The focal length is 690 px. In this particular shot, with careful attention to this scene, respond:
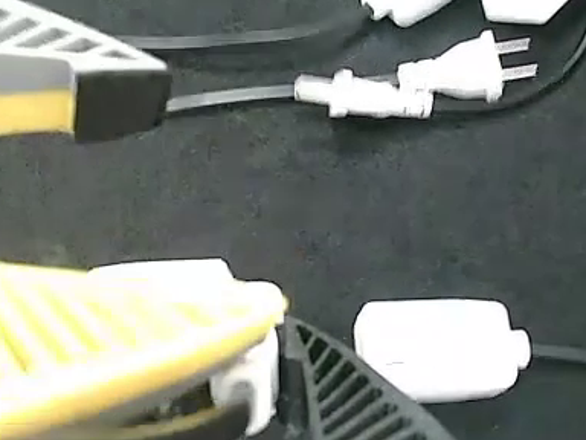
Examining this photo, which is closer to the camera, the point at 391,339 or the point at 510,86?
the point at 391,339

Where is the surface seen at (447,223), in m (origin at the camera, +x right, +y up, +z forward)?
(0.058, -0.001, 0.259)

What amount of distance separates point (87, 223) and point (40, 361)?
0.197m

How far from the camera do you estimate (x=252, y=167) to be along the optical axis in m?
0.270

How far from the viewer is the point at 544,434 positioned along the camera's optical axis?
23.0cm

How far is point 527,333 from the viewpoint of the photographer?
0.796 feet

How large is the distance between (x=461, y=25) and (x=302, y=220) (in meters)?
0.110

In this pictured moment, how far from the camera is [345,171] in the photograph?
26.8 cm

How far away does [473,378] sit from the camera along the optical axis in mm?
219

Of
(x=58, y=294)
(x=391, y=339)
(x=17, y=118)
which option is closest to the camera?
(x=58, y=294)

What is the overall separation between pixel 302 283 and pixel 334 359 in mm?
135

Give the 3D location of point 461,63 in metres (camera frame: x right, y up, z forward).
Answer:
(0.066, 0.061, 0.275)

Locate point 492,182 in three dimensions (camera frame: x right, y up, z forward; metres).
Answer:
(0.076, 0.014, 0.265)

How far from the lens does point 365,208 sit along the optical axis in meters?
0.262

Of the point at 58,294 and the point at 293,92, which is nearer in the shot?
the point at 58,294

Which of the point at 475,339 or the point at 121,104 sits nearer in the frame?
the point at 121,104

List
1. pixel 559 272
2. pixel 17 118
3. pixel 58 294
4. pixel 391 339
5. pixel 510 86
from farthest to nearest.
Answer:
pixel 510 86
pixel 559 272
pixel 391 339
pixel 17 118
pixel 58 294

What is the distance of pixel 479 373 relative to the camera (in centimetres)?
21.9

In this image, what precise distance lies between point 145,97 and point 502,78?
201mm

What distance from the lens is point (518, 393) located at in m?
0.235

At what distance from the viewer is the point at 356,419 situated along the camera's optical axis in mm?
100

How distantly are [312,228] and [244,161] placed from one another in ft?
0.126

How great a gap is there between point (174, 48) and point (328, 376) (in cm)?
21.4
